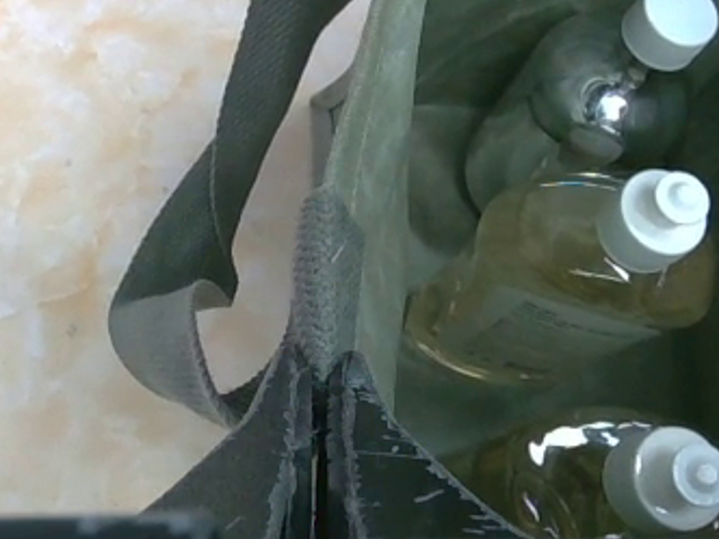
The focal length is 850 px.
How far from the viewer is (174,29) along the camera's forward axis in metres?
0.463

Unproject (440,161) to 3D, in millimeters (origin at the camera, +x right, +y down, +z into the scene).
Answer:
(42, -57, 445)

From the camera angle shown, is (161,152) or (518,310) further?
(161,152)

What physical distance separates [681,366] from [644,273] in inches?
5.05

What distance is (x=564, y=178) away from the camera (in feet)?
1.025

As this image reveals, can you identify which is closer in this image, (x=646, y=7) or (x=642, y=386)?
(x=646, y=7)

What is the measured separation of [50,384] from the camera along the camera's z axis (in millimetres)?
394

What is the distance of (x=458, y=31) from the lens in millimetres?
380

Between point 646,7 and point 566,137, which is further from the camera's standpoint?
point 566,137

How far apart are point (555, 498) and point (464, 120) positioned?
23.1cm

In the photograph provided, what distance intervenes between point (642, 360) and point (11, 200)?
322 millimetres

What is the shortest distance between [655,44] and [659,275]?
9.0 cm

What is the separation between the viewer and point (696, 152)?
1.356ft

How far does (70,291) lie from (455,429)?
0.657 ft

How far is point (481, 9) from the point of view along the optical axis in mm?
366

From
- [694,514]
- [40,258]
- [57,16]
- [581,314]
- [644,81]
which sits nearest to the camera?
[694,514]

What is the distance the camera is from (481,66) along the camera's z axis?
41.2cm

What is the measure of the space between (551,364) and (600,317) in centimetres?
7.2

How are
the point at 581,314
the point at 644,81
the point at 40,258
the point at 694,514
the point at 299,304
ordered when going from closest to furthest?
1. the point at 299,304
2. the point at 694,514
3. the point at 581,314
4. the point at 644,81
5. the point at 40,258

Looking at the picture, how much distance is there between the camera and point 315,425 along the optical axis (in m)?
0.111

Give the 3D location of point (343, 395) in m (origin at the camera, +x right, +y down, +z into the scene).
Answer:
(-0.002, 0.018, 0.122)

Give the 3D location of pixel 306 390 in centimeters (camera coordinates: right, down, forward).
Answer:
(-0.8, 1.8, 12.3)

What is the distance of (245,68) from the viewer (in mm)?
219
